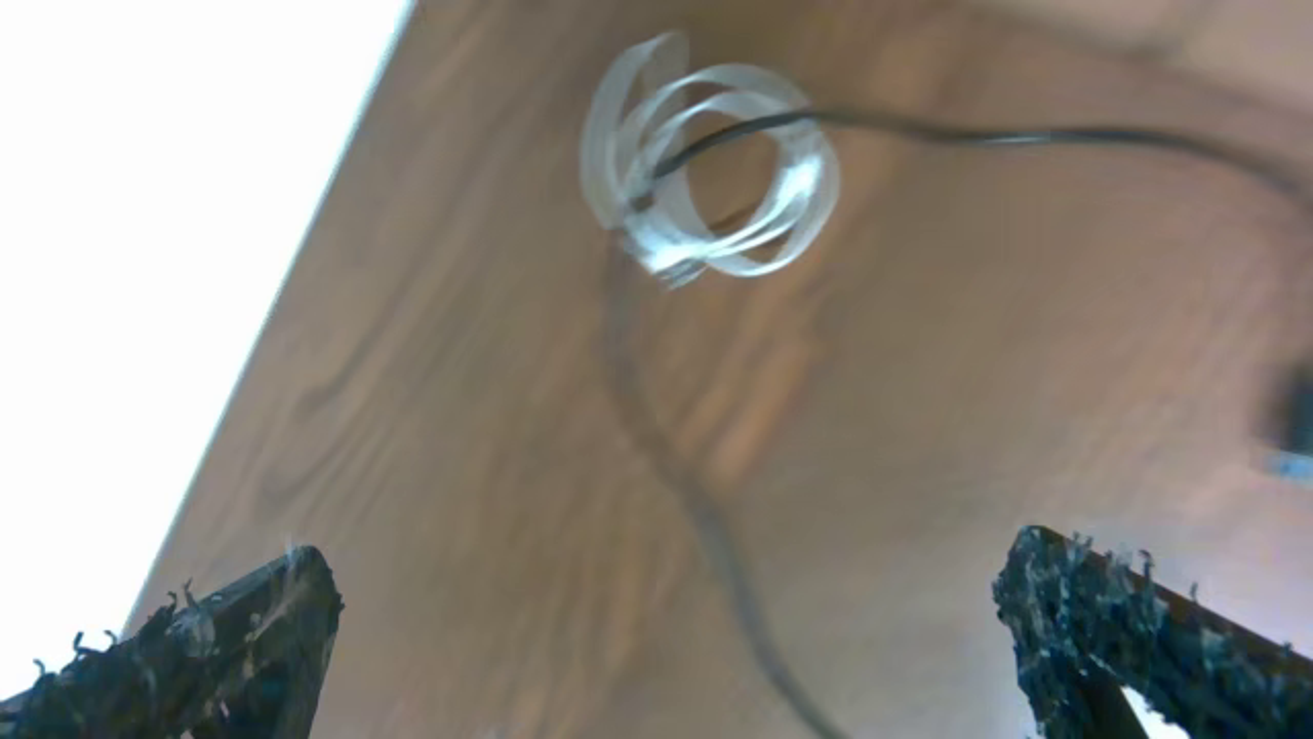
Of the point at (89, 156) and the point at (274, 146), the point at (89, 156) is higher.
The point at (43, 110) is 0.157 metres above the table.
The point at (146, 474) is 0.033 metres above the table.
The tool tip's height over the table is 0.250 metres.
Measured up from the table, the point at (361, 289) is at 0.000 metres.
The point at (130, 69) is 0.131 metres above the table.
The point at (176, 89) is 0.108 metres above the table.
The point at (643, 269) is 0.000 metres above the table.
